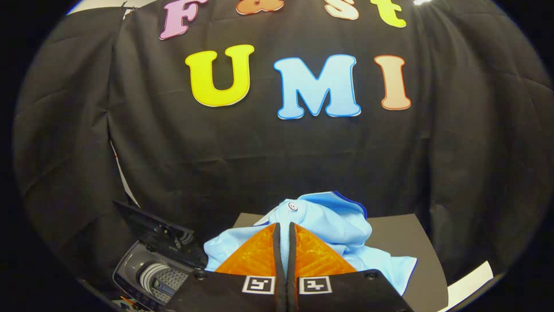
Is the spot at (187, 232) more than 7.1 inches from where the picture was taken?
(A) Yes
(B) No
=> (A) Yes
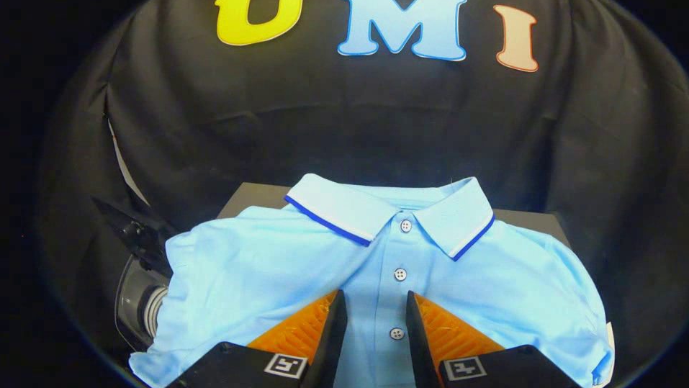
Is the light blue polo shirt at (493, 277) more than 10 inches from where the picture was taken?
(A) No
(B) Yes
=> (A) No
